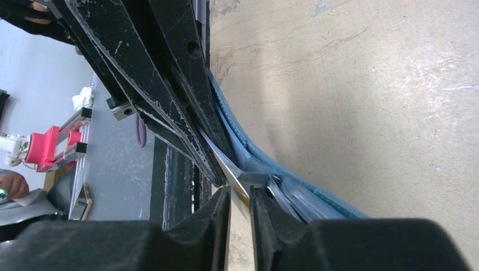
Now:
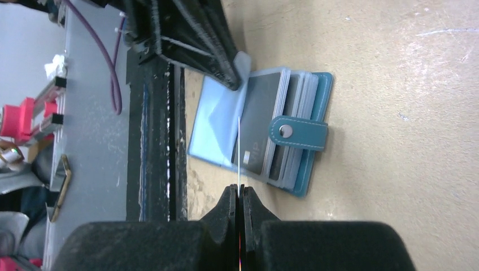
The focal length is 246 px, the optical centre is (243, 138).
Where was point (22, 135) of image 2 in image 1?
[45, 162]
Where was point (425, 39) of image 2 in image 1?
[453, 93]
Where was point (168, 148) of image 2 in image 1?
[192, 183]
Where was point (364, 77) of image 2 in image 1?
[393, 126]
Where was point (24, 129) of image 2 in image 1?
[48, 156]
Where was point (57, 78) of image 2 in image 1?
[83, 109]
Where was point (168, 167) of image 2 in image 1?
[192, 202]
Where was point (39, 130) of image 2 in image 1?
[63, 158]
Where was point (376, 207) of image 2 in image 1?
hidden
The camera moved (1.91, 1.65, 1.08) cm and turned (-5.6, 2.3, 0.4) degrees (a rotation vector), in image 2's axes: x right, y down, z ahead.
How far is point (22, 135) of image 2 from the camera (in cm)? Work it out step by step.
Same point in image 1: (45, 162)
Lens distortion: small
With the camera's turn undone = (45, 162) rotated by (5.6, -2.3, -0.4) degrees = (29, 140)
Parallax in x = 29 - 22 = 7 px, too small to triangulate
Depth by eye ~ 83.8 cm
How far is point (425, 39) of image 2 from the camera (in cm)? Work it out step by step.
Same point in image 1: (453, 93)
Lens distortion: small
With the camera's turn undone = (453, 93) rotated by (5.6, -2.3, -0.4) degrees = (441, 68)
Parallax in y = 68 - 39 = 29 px
Pixels from centre = 68 - 138 = -70 px
Depth = (focal length * move down - pixels from centre * move ahead) / parallax = (246 * 1.65 - (-70) * 1.08) / 29 = (405.9 - (-75.6)) / 29 = 481.5 / 29 = 16.6 cm
